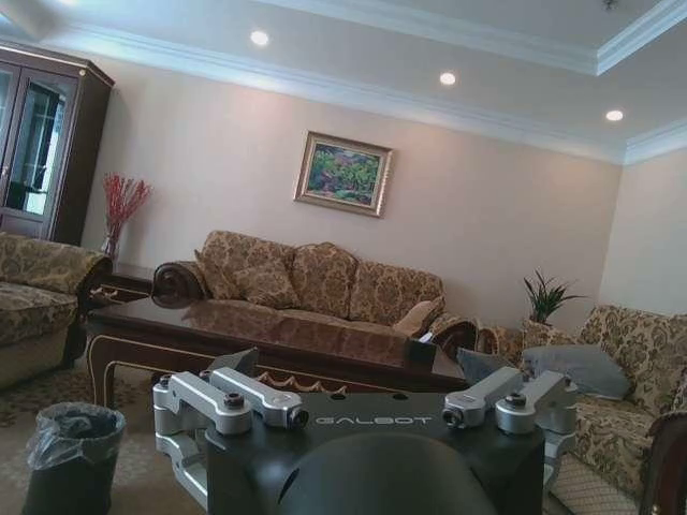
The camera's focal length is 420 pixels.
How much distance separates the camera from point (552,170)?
The depth is 155.5 in.
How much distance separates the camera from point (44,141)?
The depth is 133.5 in.
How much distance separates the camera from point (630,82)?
The depth is 116.2 in.
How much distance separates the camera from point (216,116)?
The depth is 149.1 in.
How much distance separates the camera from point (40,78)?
The depth is 129.9 in.
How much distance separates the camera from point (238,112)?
The depth is 149.5 in.
